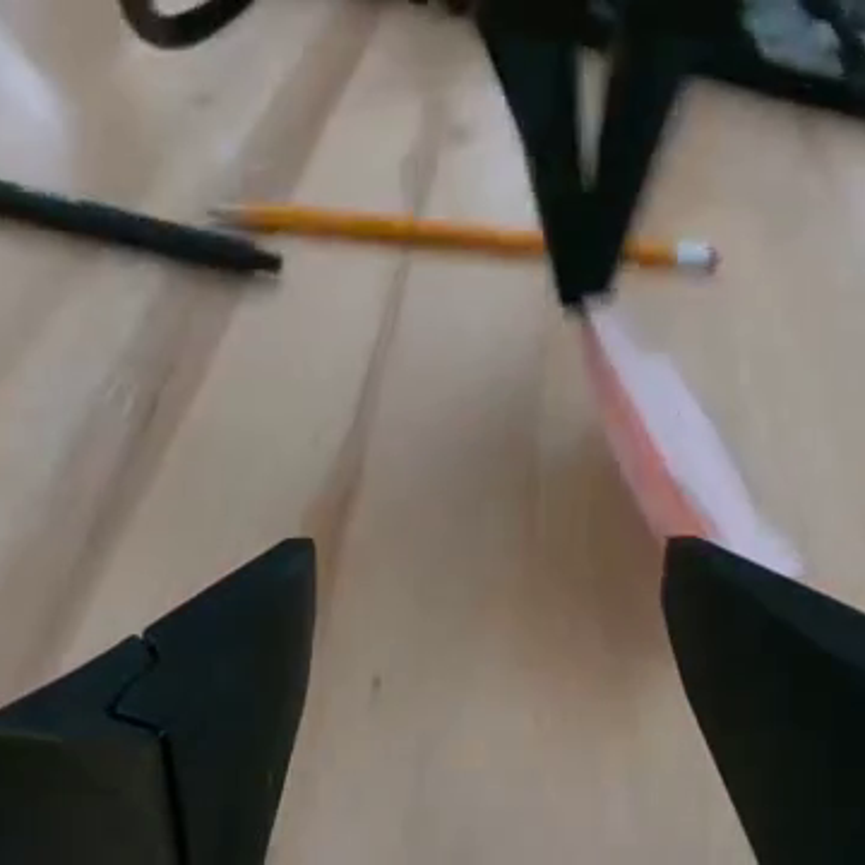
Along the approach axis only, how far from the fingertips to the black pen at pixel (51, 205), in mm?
About 150 millimeters.
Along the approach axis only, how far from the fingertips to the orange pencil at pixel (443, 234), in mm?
About 186 millimeters.
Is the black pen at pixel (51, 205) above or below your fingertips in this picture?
Above.
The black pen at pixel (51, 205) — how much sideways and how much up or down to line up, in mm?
121 millimeters left, 39 millimeters up.
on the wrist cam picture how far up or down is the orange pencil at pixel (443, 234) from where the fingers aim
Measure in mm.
26 millimeters up.
